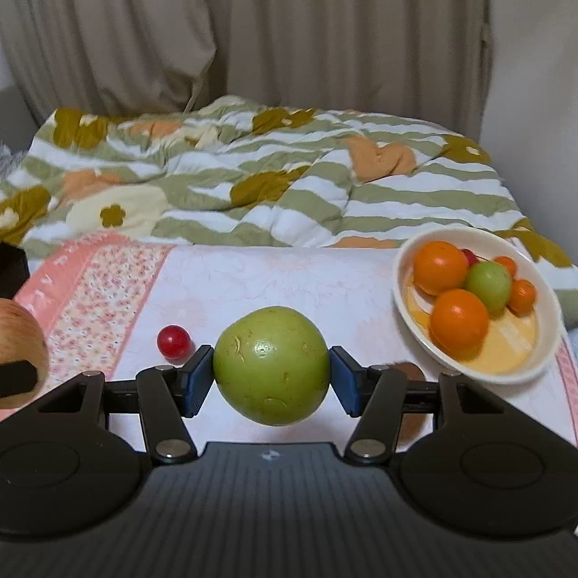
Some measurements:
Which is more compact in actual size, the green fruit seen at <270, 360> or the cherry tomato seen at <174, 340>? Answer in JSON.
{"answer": "cherry tomato"}
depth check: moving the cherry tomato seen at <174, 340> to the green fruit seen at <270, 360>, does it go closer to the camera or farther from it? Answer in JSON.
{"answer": "closer"}
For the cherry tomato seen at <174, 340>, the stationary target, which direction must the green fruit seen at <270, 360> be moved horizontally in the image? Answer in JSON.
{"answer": "left"}
